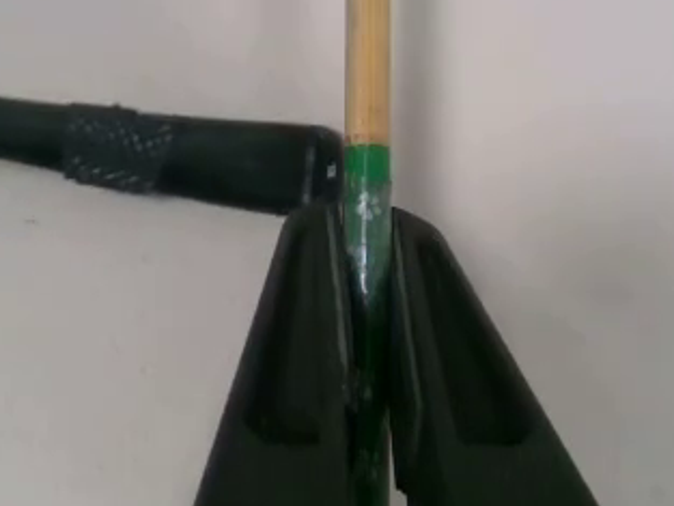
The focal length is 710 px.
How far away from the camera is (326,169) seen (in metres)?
0.13

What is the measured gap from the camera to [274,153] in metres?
0.13

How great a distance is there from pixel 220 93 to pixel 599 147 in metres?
0.07

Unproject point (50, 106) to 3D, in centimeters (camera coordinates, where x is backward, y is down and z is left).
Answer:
(-12.7, -2.7, 5.3)

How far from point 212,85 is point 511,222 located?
0.206ft

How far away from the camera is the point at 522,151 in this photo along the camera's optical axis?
137 millimetres

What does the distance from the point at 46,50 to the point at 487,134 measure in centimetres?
8.6

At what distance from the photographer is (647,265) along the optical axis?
137mm

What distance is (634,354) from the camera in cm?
13.5

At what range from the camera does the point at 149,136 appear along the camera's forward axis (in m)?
0.13

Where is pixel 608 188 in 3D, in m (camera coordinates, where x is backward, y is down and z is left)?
(-0.138, -0.013, -0.053)

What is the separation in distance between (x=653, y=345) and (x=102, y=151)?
0.11 m

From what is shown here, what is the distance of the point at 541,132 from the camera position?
0.453 feet

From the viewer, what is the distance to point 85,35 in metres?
0.13

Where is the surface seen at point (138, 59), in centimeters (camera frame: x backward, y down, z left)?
(-13.0, -3.7, 3.7)

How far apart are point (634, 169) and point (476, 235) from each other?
0.04 m

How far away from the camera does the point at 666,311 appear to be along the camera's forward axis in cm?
13.7
